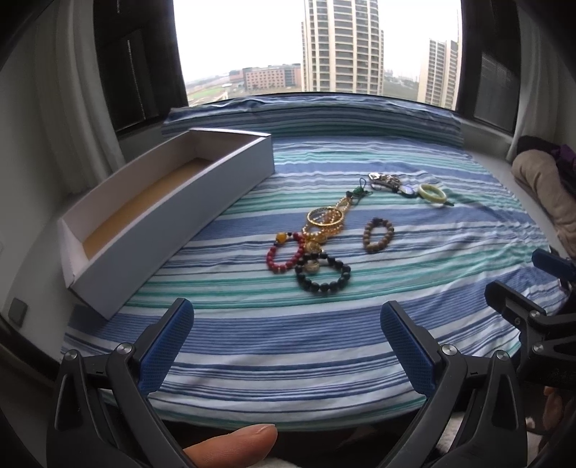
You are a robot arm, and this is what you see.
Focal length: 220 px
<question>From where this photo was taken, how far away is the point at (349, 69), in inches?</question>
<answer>It's 25.2 inches away.</answer>
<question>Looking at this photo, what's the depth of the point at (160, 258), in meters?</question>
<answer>It's 0.312 meters away.</answer>
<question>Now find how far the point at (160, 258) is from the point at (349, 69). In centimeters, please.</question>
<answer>Around 87.2 centimeters, point to point.</answer>
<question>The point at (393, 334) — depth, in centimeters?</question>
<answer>The depth is 9.1 centimeters.</answer>
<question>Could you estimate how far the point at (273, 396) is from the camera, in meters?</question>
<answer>The camera is 0.188 meters from the point at (273, 396).</answer>
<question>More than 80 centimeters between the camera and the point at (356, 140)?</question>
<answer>nope</answer>
